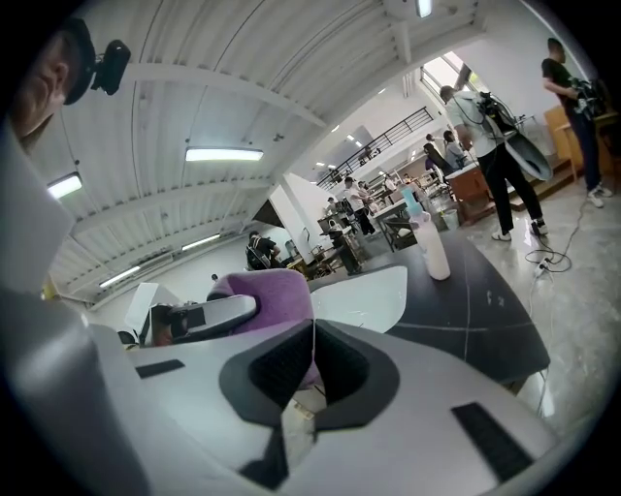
So how far away from us is the point at [427, 278] in this picture in metres? -> 0.28 meters
i need the depth for the point at [418, 273]
(in metres) -> 0.32 meters
Find the depth of the point at [425, 204]. (in metres) -> 2.42 meters
Between the point at [427, 278] and the point at [418, 273], how far is it in metres? -> 0.04 meters
Camera distance of the point at [413, 263] in metres? -> 0.38 meters
